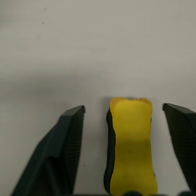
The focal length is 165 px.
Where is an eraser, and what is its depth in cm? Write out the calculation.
Position in the image: (130, 142)
Edges: (107, 146), (151, 146)
Apparent span = 151 - 107 = 44 px
Actual span ≈ 3.5 cm
Depth = focal length · actual span / apparent span = 165 · 3.5 / 44 = 13.1 cm
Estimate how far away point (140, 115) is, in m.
0.128
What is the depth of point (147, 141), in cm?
12.3
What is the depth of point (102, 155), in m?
0.136
